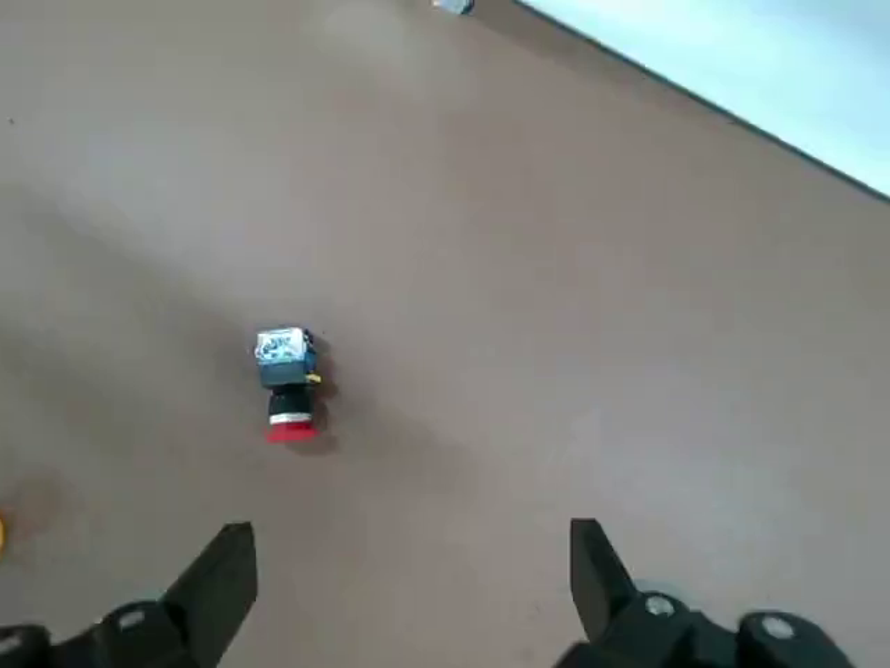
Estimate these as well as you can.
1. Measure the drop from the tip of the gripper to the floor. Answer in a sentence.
The drop is 22.4 centimetres.
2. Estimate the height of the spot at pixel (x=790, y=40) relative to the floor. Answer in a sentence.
It's 1.7 centimetres up.
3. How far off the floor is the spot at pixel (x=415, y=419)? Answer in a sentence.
It's 0.0 centimetres up.
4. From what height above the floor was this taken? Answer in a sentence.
The camera is at 38.5 centimetres.
